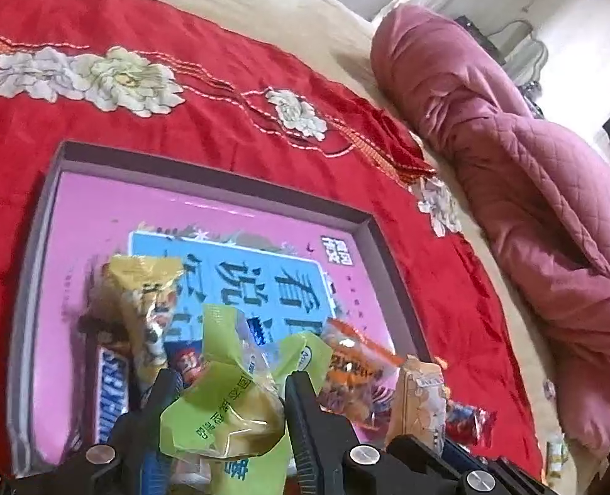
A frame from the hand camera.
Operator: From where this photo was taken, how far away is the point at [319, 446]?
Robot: 8.1 centimetres
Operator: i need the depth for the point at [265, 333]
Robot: 26.3 centimetres
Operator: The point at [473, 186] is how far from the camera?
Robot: 77.5 centimetres
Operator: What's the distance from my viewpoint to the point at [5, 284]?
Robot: 17.1 centimetres
